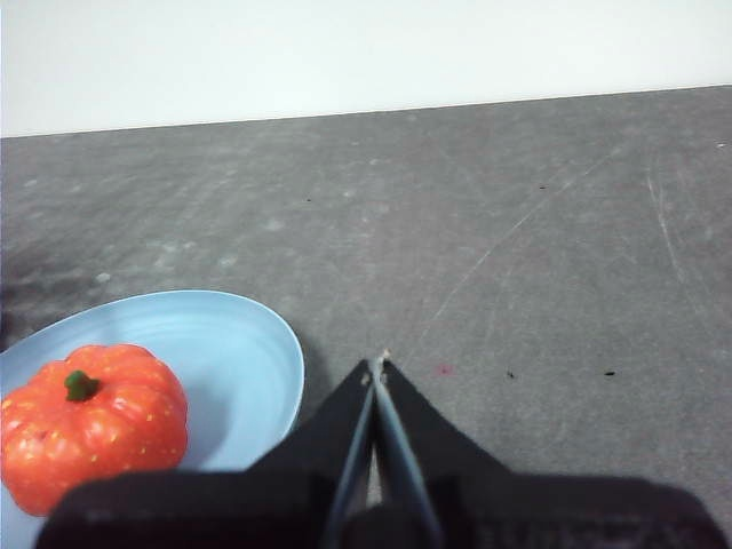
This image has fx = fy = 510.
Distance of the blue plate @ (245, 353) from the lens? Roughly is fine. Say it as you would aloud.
three hundred twenty millimetres

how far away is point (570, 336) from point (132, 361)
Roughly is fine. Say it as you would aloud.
two hundred forty-one millimetres

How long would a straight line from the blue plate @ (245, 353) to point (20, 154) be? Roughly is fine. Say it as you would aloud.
six hundred thirty-one millimetres

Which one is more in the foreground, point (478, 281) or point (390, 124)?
point (478, 281)

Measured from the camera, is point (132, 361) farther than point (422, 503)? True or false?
true

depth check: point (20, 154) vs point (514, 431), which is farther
point (20, 154)

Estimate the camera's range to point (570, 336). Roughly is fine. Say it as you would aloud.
three hundred eleven millimetres

